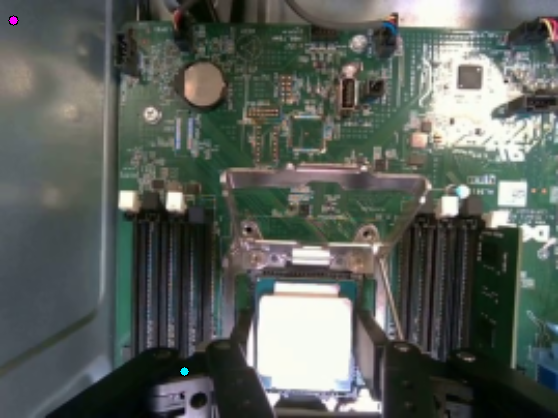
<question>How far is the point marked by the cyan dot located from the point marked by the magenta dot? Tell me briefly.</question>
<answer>Approximately 116 mm.</answer>
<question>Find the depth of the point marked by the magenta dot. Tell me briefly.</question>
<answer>Depth: 103 mm.</answer>
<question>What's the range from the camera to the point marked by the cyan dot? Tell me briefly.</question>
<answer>It's about 94 mm away.</answer>
